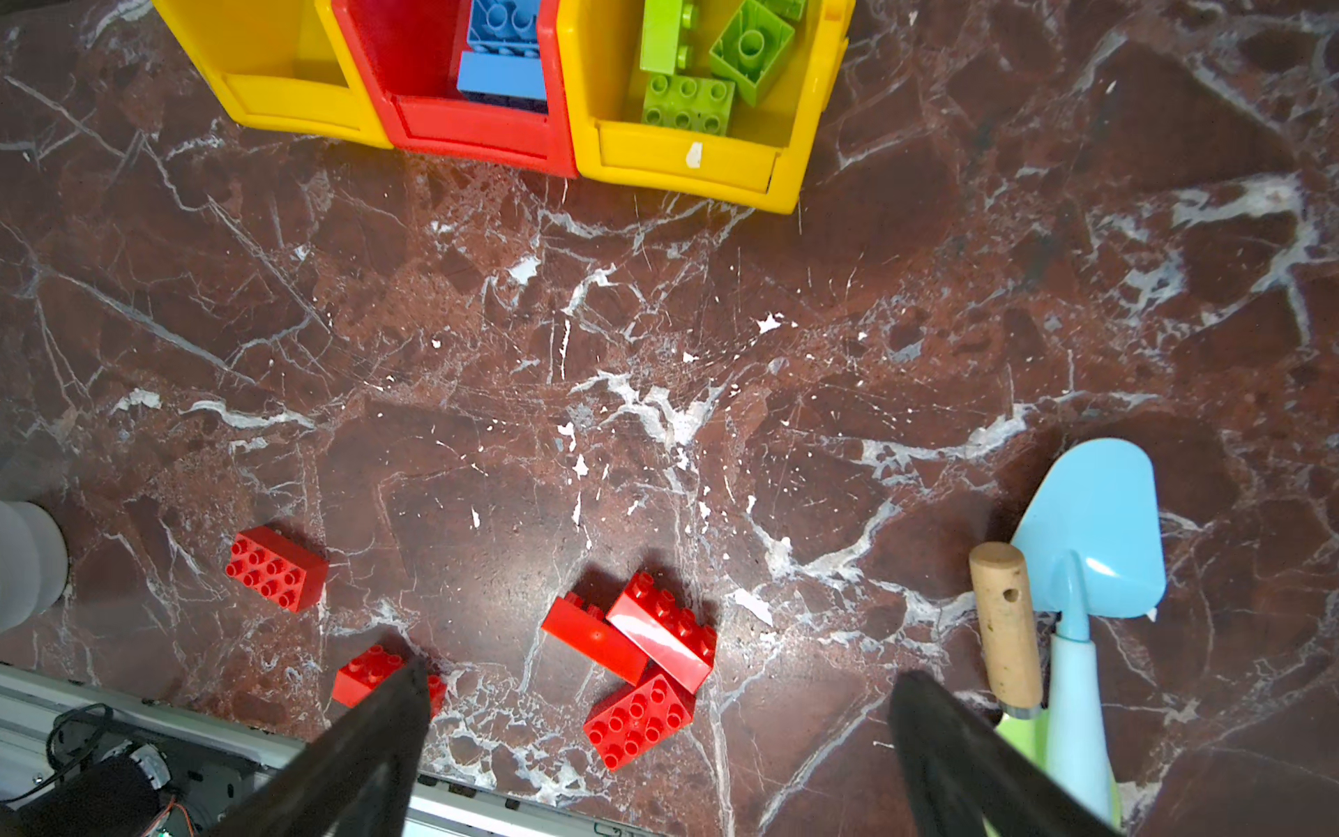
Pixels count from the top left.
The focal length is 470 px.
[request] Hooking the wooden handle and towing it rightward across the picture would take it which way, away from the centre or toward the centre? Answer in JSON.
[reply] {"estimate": "away from the centre"}
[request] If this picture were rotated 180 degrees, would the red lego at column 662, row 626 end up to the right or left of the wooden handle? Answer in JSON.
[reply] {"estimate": "right"}
